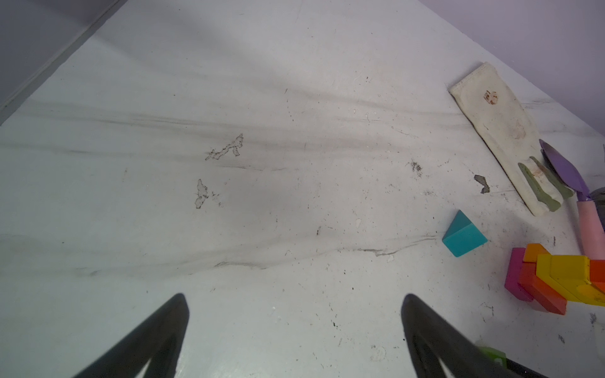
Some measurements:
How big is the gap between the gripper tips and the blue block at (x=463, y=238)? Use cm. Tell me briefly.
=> The blue block at (x=463, y=238) is located 27.8 centimeters from the end effector's fingertips.
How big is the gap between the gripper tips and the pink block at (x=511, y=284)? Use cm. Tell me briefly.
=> The pink block at (x=511, y=284) is located 35.4 centimeters from the end effector's fingertips.
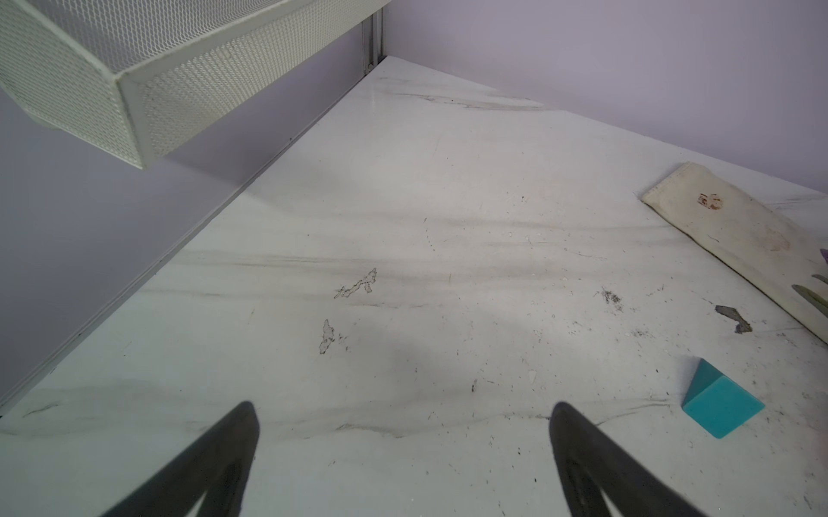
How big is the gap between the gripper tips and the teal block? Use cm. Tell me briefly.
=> The teal block is located 28.8 centimeters from the end effector's fingertips.
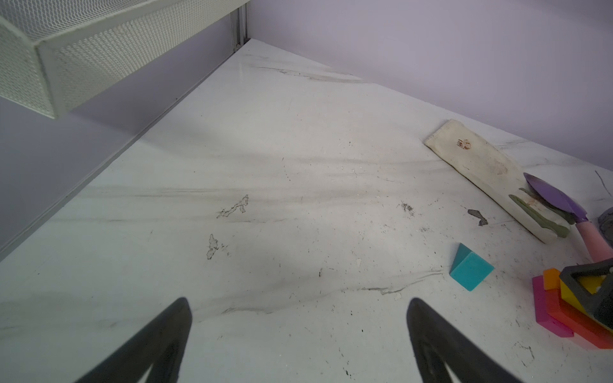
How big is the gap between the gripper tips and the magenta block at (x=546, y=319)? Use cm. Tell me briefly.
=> The magenta block at (x=546, y=319) is located 35.2 centimeters from the end effector's fingertips.
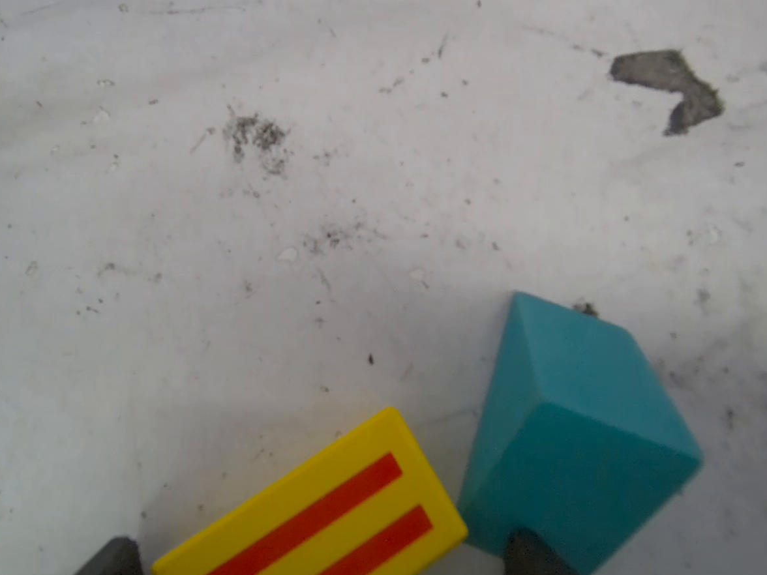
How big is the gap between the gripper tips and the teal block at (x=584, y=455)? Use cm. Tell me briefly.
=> The teal block at (x=584, y=455) is located 5.7 centimeters from the end effector's fingertips.
